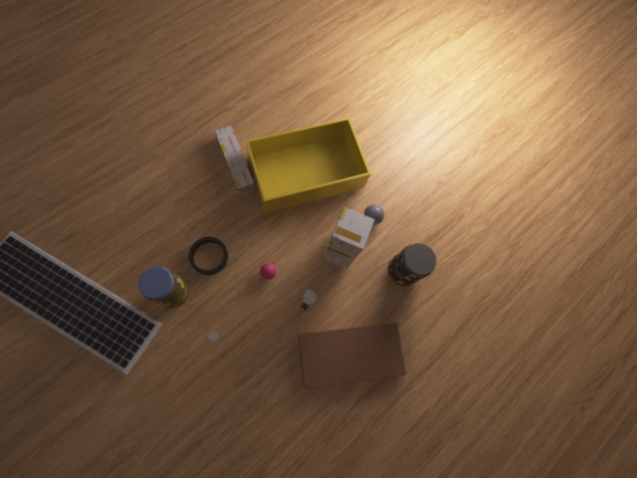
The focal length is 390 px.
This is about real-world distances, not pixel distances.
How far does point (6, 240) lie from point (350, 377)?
2.888ft

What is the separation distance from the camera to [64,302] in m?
0.90

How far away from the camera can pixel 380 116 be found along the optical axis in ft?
3.77

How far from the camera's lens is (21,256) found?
3.017 ft

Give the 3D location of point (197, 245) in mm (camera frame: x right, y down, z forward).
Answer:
(-302, 16, 967)

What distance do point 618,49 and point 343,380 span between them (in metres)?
1.44

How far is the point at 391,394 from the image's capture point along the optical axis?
3.054 feet

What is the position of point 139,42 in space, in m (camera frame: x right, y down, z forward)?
(-0.524, -0.577, 1.136)

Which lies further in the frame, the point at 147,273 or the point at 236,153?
the point at 236,153

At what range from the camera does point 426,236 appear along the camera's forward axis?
105.6 cm

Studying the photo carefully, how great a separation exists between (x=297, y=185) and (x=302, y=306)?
32.8 centimetres

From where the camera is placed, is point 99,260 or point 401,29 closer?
point 99,260

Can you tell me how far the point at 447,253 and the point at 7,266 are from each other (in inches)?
42.79

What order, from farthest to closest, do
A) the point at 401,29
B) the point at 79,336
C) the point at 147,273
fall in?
the point at 401,29
the point at 79,336
the point at 147,273

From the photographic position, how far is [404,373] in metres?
0.92

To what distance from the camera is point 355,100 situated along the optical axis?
1.16 m

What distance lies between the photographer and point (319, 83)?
1161 mm
